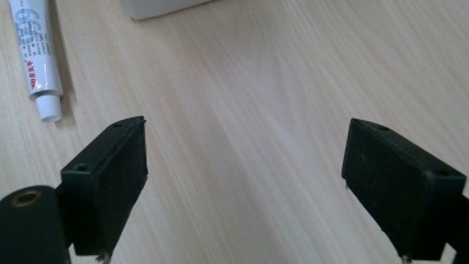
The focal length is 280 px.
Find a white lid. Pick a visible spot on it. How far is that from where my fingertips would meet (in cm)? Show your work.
Where the fingertips would meet: at (239, 128), depth: about 11.2 cm
White lid: at (47, 102), depth: about 19.4 cm
Forward = object depth - fingertip depth = 19.4 - 11.2 = 8.2 cm
Right of the fingertips: about -12.8 cm
Down from the fingertips: about -1.3 cm
Distance = sqrt(forward^2 + right^2 + down^2) = sqrt(8.2^2 + (-12.8)^2 + (-1.3)^2) = 15.3 cm
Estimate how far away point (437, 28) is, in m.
0.278
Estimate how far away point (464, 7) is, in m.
0.290
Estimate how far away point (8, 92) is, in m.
0.208
